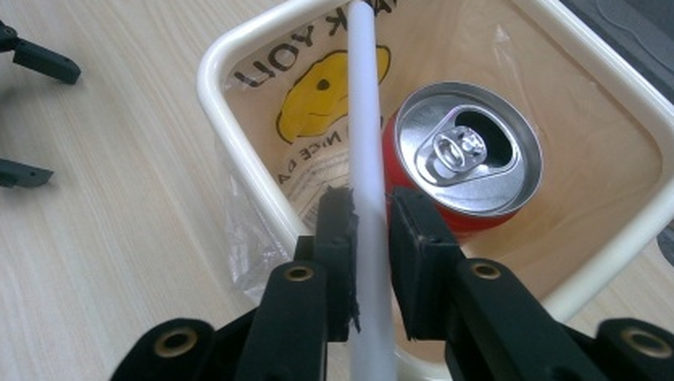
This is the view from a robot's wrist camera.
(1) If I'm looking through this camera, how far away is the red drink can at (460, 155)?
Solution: The red drink can at (460, 155) sits about 12.1 centimeters away.
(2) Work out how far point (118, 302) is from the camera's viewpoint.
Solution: Point (118, 302) sits about 23.8 centimeters away.
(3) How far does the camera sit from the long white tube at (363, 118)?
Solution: Close to 12.2 centimeters.
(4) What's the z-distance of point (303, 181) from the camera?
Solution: Depth: 27.0 centimeters.
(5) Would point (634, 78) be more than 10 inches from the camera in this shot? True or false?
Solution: false
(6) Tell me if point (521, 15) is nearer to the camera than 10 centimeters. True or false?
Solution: false
